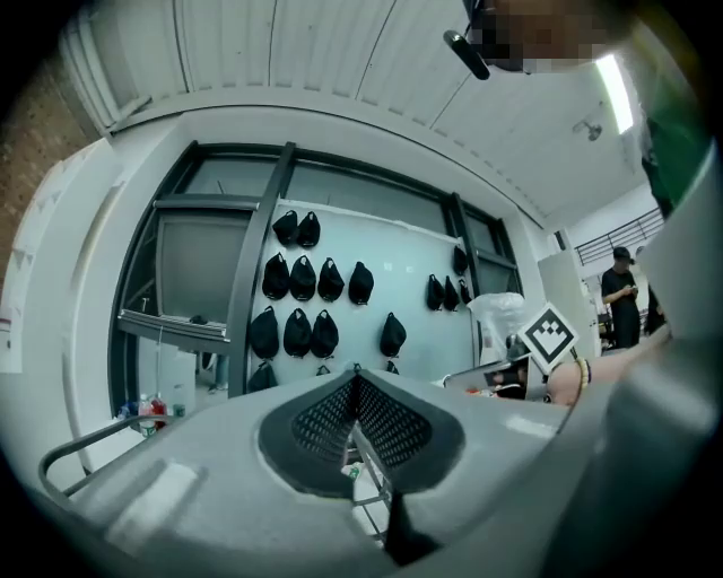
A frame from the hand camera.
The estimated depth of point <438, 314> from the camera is 121.3 centimeters.
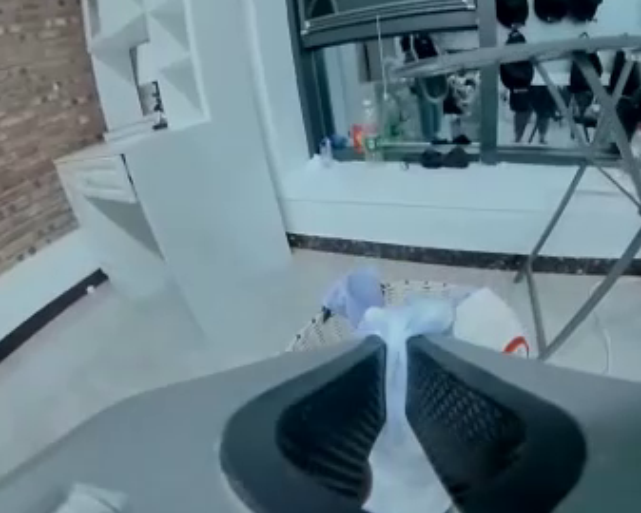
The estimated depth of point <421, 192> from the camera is 111.9 centimeters.
